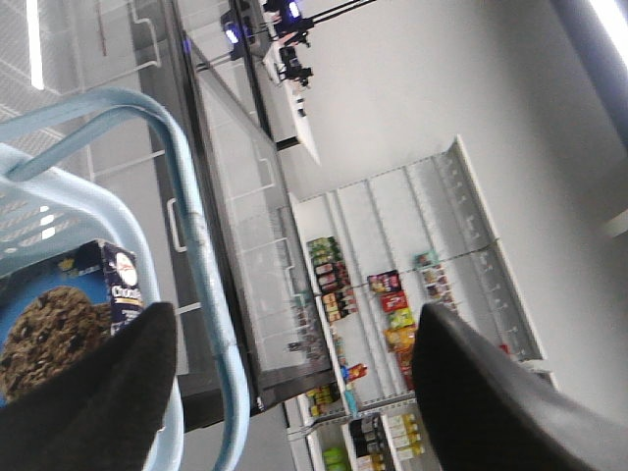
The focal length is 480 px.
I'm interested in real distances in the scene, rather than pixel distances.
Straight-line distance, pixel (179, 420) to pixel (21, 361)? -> approx. 10.5 cm
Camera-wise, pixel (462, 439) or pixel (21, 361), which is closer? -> pixel (462, 439)
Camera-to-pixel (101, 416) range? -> approx. 7.6 cm
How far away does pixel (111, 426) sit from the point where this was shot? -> approx. 8.0 cm
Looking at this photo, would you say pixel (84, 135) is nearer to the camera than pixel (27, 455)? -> no
